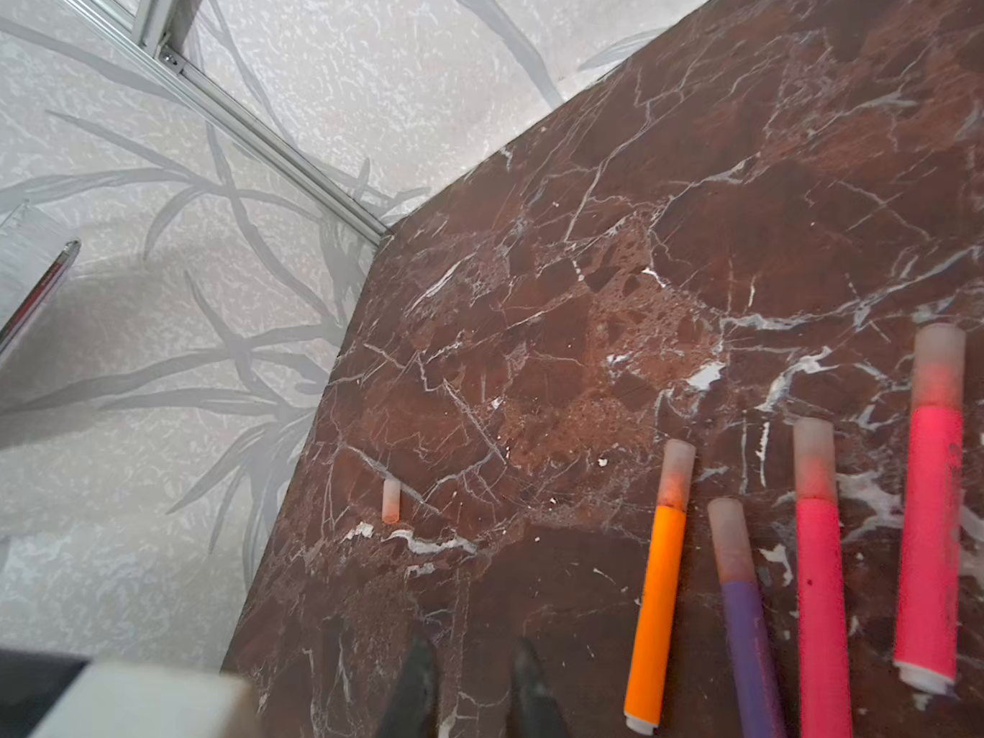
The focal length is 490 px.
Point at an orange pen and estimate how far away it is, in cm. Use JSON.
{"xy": [677, 470], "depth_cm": 26.3}
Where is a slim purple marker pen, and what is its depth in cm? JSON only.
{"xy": [754, 674], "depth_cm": 19.9}
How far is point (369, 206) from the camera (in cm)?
84.3
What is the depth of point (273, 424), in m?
0.722
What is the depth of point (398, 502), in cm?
44.8
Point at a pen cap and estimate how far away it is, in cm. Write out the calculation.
Pixel: (936, 383)
Endpoints: (936, 405), (940, 323)
Size in pixels = sqrt((940 - 936)^2 + (405 - 323)^2) = 82 px
Actual size ≈ 3.4 cm
Distance from the camera = focal length * actual size / size in pixels = 490 * 3.4 / 82 = 20.3 cm
